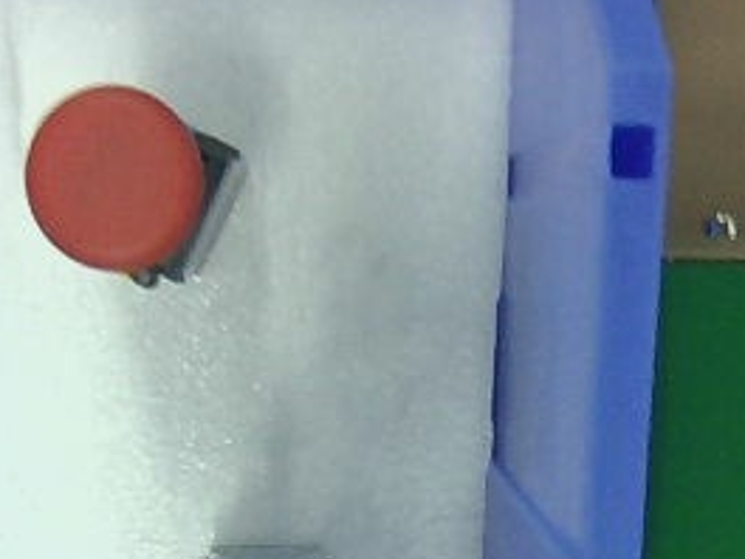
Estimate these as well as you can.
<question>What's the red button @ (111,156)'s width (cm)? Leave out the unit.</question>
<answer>4</answer>
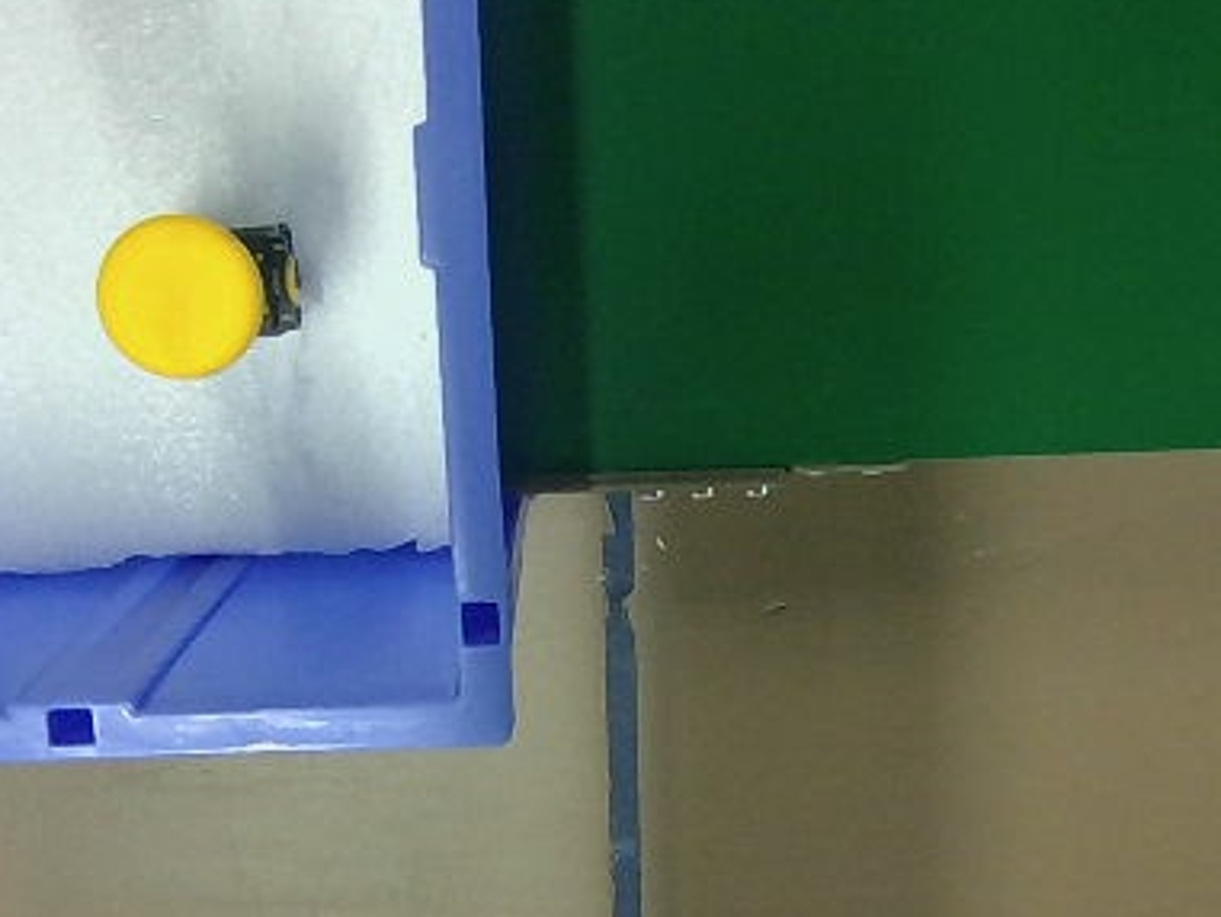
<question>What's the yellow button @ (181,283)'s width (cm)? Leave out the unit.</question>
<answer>4</answer>
